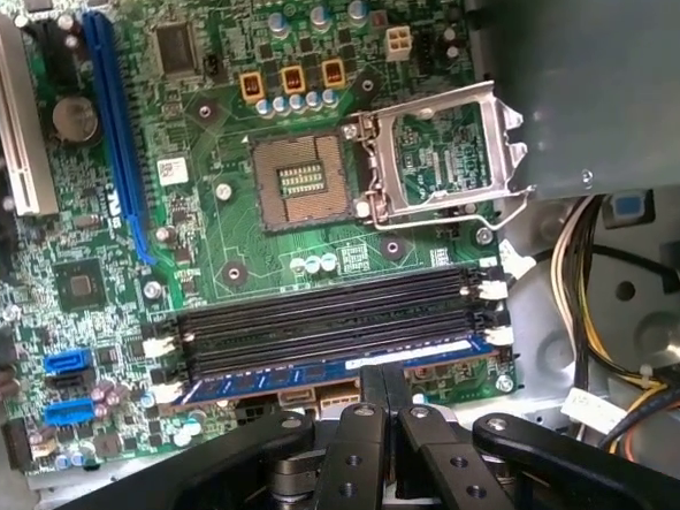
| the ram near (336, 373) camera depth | 19.4 centimetres |
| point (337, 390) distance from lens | 20.9 centimetres |
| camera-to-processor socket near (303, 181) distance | 21.0 centimetres |
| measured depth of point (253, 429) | 10.7 centimetres |
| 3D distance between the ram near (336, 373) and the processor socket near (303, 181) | 8.7 centimetres |
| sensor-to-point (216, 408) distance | 21.9 centimetres |
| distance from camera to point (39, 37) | 20.0 centimetres |
